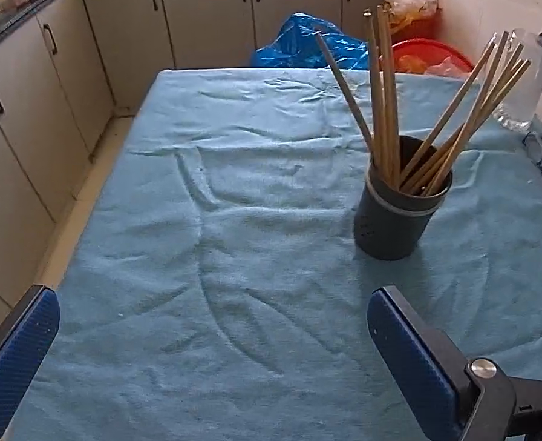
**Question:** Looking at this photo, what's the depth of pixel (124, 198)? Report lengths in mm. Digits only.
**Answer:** 420

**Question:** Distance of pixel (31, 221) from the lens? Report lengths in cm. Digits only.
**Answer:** 105.8

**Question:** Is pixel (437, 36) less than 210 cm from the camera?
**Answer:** Yes.

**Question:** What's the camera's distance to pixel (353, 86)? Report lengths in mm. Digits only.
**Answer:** 573

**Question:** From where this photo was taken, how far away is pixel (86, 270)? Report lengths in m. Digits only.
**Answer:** 0.352

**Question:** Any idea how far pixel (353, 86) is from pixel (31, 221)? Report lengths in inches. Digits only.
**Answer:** 42.5

